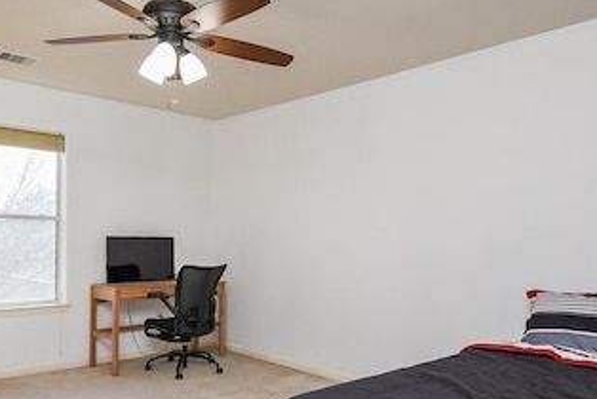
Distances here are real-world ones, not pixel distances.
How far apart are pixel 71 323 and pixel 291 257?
2117 millimetres

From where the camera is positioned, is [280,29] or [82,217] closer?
[280,29]

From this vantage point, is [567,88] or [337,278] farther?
[337,278]

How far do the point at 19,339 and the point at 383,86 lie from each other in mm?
3673

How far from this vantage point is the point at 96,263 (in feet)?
16.0

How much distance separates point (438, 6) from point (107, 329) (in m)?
3.84

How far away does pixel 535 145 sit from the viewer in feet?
11.9

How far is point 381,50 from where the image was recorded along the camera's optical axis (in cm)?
385

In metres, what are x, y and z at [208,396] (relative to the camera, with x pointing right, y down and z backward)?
(-0.70, 1.51, -3.97)

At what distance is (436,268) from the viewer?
3987 mm

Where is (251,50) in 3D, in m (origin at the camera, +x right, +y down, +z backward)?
(-0.25, -0.74, -2.79)

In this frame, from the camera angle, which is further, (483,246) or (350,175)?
(350,175)

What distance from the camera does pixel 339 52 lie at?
12.7 feet

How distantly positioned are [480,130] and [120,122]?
3235mm

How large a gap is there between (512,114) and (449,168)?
527 mm

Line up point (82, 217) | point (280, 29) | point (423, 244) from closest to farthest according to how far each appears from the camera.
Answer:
1. point (280, 29)
2. point (423, 244)
3. point (82, 217)

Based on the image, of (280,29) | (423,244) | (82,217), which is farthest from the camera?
(82,217)

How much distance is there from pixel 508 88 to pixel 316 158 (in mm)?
1707

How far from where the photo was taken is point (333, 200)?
4736 millimetres

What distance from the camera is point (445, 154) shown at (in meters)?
4.03

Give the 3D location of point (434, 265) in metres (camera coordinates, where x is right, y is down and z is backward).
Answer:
(0.96, 0.49, -4.00)

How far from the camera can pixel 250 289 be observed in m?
5.42

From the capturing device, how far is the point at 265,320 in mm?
5227
